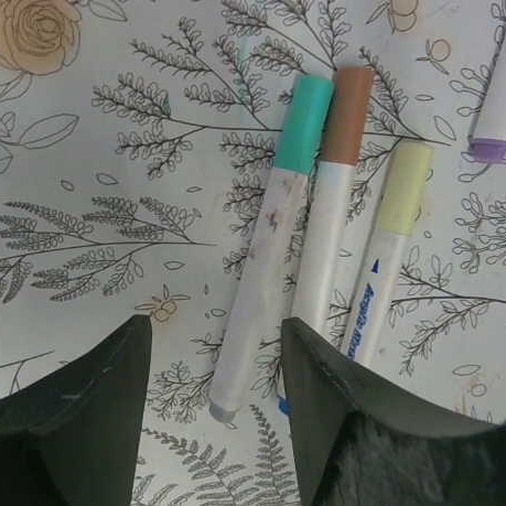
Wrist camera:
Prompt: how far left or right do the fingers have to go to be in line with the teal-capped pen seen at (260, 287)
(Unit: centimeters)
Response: right: 1.6

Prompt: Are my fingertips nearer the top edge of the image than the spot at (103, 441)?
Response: Yes

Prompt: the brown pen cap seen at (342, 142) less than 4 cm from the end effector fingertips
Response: No

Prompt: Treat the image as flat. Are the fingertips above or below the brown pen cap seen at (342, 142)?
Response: Below

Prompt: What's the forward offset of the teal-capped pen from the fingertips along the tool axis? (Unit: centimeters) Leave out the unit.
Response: 2.2

